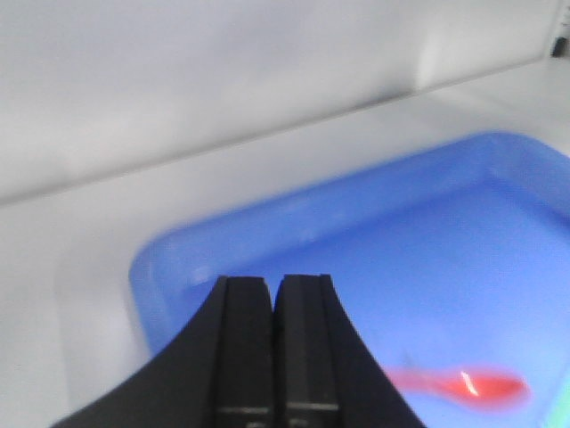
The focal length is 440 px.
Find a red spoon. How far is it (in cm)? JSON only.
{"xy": [482, 388], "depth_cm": 22.1}
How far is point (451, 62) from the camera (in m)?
0.515
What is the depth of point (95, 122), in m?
0.362
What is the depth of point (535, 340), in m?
0.245
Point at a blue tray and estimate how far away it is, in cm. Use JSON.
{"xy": [442, 244], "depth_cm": 30.4}
